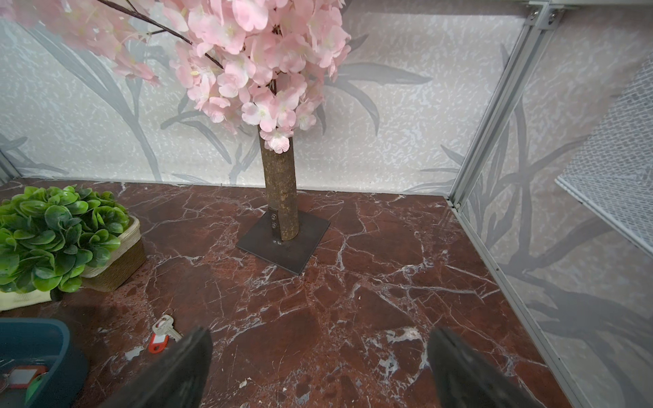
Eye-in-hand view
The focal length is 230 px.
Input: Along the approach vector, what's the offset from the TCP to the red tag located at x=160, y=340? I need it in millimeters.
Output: 142 millimeters
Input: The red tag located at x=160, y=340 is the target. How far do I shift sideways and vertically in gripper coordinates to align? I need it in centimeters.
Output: Left: 22.3 centimeters and down: 21.1 centimeters
